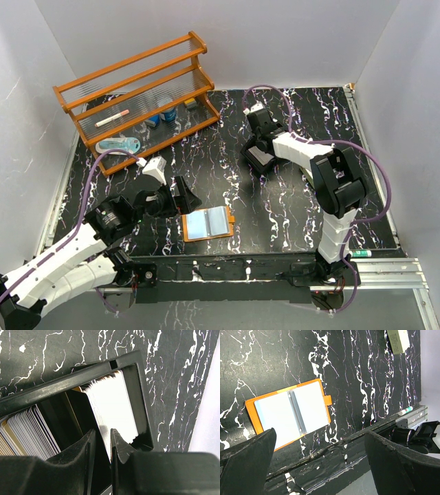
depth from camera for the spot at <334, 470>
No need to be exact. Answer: 38 cm
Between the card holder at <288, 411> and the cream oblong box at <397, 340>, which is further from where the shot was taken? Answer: the cream oblong box
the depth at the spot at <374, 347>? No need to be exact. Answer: 44 cm
